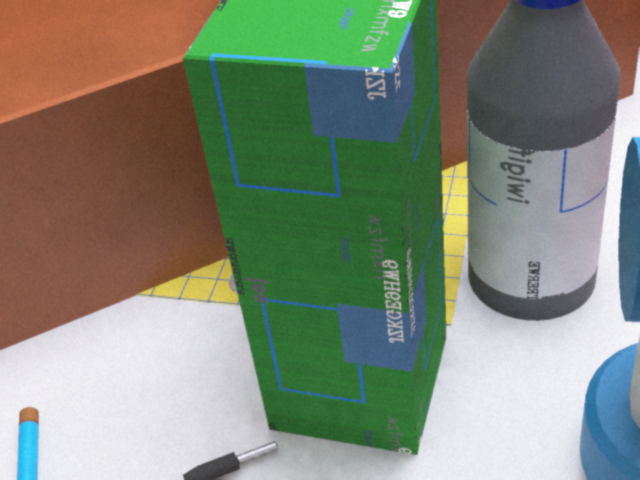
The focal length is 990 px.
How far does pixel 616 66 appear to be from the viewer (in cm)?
39.4

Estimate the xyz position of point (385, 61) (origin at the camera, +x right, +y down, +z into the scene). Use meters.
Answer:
(0.019, -0.052, 0.288)

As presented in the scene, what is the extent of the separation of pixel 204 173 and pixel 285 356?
121mm

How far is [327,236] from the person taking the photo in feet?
1.11

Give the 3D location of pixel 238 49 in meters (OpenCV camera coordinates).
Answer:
(-0.025, -0.058, 0.301)

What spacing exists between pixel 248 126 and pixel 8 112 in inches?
14.31

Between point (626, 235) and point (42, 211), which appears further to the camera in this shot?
point (42, 211)

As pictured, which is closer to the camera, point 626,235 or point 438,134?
point 626,235

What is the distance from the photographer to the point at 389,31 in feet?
0.98

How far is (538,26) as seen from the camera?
0.37m

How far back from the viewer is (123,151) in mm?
446

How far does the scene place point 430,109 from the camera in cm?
35.0

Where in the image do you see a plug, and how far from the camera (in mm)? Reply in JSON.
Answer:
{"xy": [227, 463], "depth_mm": 412}

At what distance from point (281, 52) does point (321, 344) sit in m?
0.13

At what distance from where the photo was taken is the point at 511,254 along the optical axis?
43.6 centimetres

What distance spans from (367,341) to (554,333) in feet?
0.40

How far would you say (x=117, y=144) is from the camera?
0.44m

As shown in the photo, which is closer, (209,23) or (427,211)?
(209,23)
